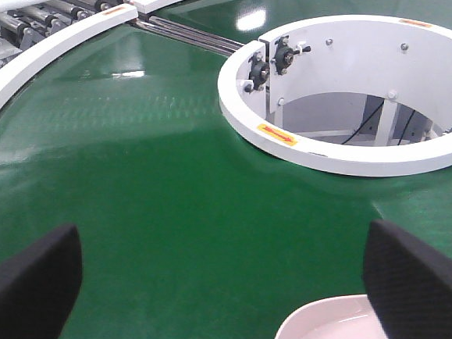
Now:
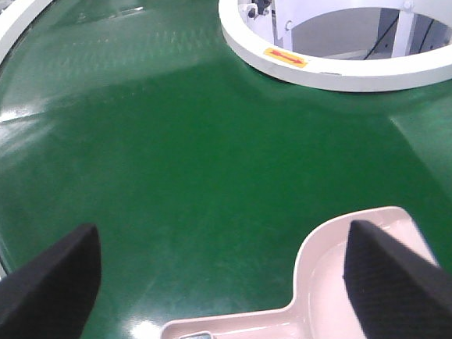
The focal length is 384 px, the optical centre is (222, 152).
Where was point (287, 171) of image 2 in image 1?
[271, 246]
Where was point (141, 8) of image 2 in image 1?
[144, 73]
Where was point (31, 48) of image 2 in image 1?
[33, 97]
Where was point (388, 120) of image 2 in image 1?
[370, 205]
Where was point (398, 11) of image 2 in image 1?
[383, 99]
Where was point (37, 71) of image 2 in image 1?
[35, 120]
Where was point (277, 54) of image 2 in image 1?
[269, 130]
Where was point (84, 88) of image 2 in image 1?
[79, 142]
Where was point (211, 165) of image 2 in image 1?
[196, 232]
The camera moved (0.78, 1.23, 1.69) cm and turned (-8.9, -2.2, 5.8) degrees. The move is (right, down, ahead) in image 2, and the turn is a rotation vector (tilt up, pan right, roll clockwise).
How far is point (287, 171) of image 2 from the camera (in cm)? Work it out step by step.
Same point in image 1: (271, 246)
Lens distortion: small
With the camera's turn undone = (271, 246) rotated by (8.9, 2.2, -5.8) degrees = (291, 179)
Disparity in y = 179 − 171 = 8 px, too small to triangulate
Estimated depth ≈ 53.2 cm
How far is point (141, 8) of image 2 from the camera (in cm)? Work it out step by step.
Same point in image 1: (144, 73)
Lens distortion: small
With the camera's turn undone = (144, 73) rotated by (8.9, 2.2, -5.8) degrees = (145, 17)
Disparity in y = 17 − 8 = 9 px, too small to triangulate
Estimated depth ≈ 92.5 cm
